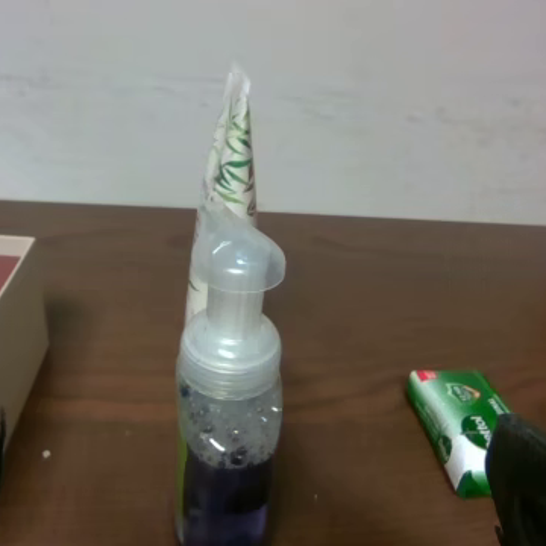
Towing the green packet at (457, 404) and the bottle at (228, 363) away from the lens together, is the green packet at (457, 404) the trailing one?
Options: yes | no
no
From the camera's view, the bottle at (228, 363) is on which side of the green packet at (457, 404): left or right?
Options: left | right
left
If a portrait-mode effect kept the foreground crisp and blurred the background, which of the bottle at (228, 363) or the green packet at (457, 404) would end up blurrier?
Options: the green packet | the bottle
the green packet
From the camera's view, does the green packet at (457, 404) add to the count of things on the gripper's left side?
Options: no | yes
no
